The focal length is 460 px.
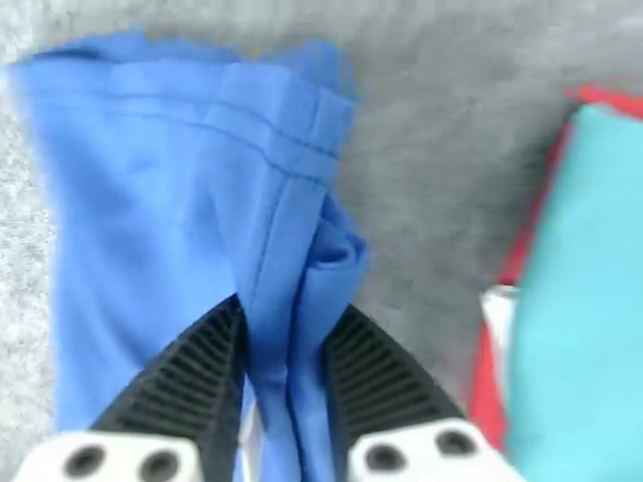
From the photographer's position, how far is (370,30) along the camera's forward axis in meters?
0.167

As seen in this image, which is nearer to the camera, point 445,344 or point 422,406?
point 422,406

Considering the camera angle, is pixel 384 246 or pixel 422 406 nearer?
pixel 422 406

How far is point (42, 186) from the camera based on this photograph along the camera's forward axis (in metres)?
0.201

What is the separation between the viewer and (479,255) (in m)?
0.188

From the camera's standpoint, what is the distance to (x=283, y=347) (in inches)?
4.86

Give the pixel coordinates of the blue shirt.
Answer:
(181,192)

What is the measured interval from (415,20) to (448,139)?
0.044 metres

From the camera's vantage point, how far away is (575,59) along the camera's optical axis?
16.1cm

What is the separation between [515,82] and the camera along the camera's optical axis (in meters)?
0.165

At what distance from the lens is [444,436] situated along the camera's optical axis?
7.9 centimetres

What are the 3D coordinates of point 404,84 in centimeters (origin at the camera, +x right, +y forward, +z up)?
(3.3, 17.1, 5.6)

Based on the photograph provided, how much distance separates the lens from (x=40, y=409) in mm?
241

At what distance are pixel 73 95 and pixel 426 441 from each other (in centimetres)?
16.1

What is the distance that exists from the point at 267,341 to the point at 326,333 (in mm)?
16

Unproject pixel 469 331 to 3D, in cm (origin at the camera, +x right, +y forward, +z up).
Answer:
(6.7, 19.9, -4.2)

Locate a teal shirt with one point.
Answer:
[588, 301]

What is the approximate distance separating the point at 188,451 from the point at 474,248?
0.146 metres
